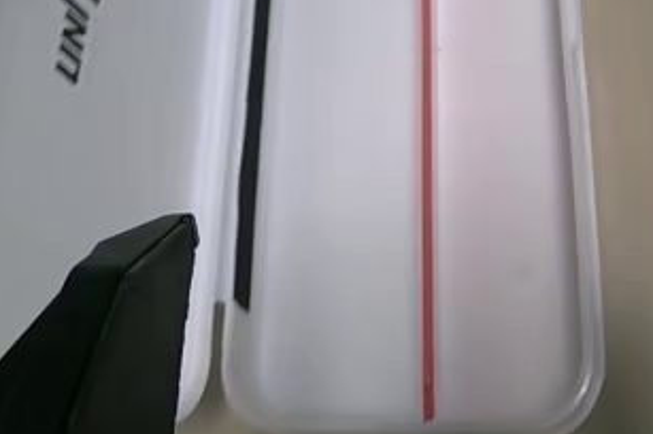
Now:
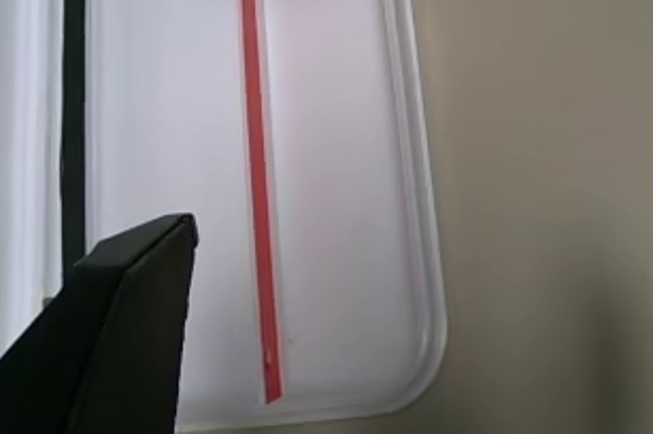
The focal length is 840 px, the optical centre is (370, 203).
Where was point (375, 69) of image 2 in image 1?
[545, 113]
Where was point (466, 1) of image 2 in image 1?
[639, 54]
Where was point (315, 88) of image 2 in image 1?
[485, 127]
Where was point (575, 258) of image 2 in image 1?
out of view
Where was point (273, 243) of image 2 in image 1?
[435, 272]
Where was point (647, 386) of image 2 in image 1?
out of view
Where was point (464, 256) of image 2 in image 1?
[627, 300]
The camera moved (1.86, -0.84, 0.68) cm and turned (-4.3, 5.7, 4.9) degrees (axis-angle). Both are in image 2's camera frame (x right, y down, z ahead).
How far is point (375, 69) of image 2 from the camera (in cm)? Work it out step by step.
In image 1: (545, 113)
Lens distortion: small
Without the rotation = (545, 113) rotated by (4.3, -5.7, -4.9) degrees = (450, 39)
Parallax in x = 450 - 375 = 75 px
Pixels from centre = 450 - 370 = 80 px
Depth = (focal length × move right - pixels from centre × move ahead) / parallax = (840 × 1.86 - 80 × 0.68) / 75 = (1562.4 - 54.4) / 75 = 1508 / 75 = 20.1 cm
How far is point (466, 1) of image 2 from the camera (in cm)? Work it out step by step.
In image 1: (639, 54)
Lens distortion: small
Without the rotation = (639, 54) rotated by (4.3, -5.7, -4.9) degrees = (537, -26)
Parallax in x = 537 - 466 = 71 px
Pixels from centre = 537 - 370 = 167 px
Depth = (focal length × move right - pixels from centre × move ahead) / parallax = (840 × 1.86 - 167 × 0.68) / 71 = (1562.4 - 113.56) / 71 = 1448.84 / 71 = 20.4 cm
